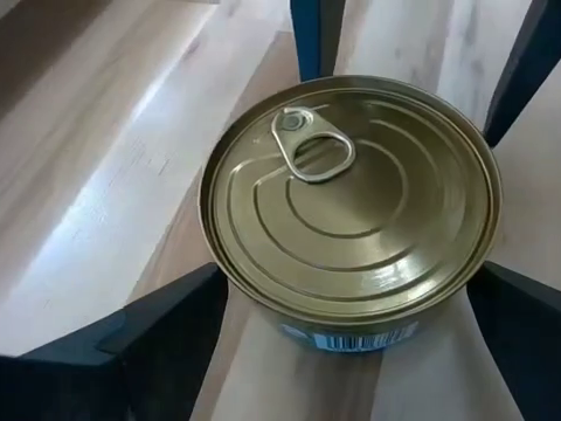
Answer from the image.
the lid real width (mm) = 76
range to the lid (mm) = 96
